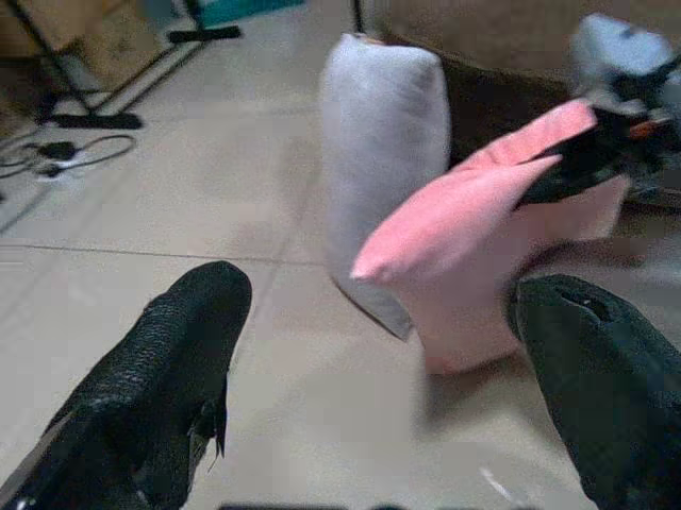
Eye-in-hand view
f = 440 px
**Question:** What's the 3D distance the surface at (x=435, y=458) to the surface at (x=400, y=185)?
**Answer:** Around 14.1 inches.

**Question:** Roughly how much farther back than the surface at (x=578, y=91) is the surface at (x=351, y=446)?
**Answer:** Around 12.5 inches.

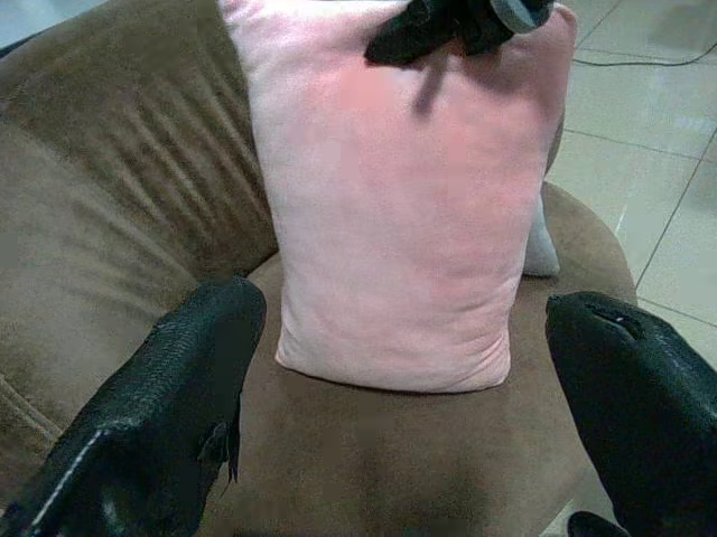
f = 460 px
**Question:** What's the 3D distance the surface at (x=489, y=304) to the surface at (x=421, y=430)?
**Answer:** Around 6.2 inches.

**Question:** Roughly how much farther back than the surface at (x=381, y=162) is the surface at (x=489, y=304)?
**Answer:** Around 2.9 inches.

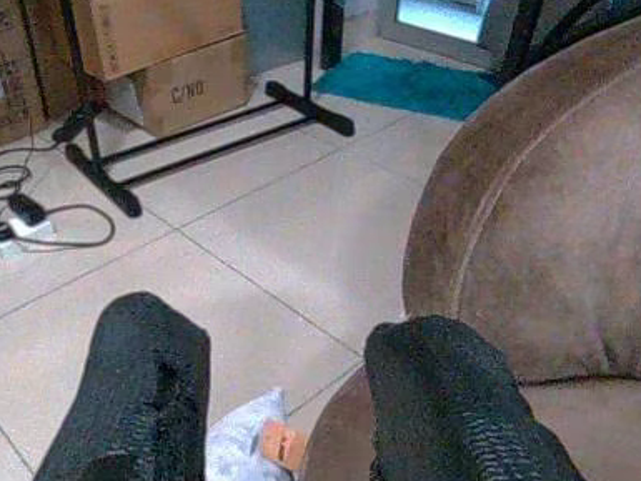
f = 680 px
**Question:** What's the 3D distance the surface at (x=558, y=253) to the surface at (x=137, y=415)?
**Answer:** Around 22.5 inches.

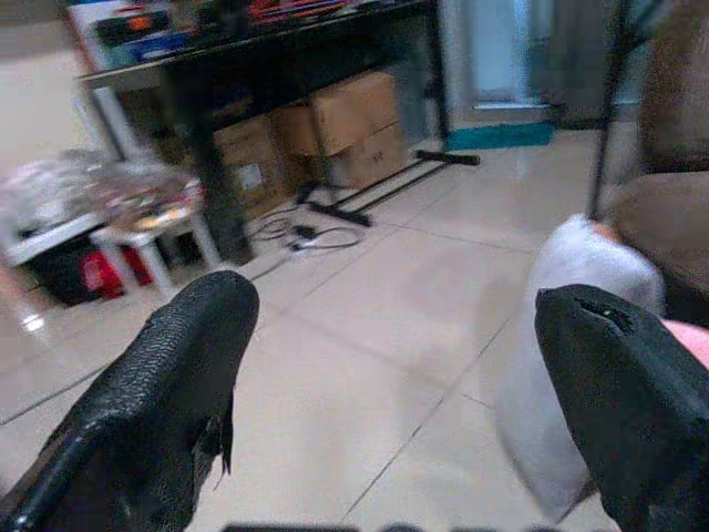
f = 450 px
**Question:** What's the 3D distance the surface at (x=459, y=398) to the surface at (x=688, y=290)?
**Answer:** Around 18.6 inches.

